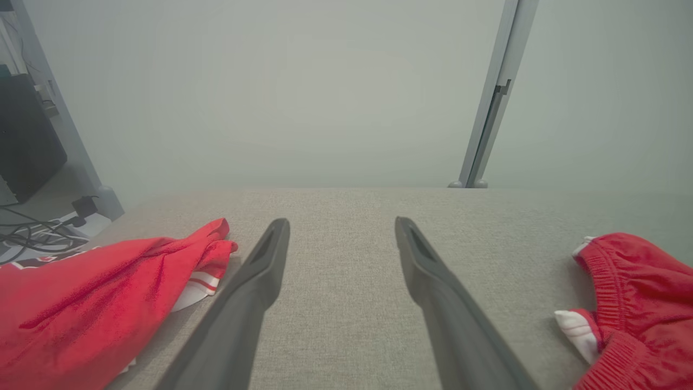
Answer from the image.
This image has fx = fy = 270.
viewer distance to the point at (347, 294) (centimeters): 24.0
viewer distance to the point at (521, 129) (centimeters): 67.2
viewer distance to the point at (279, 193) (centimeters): 42.0
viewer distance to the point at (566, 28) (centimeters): 54.7
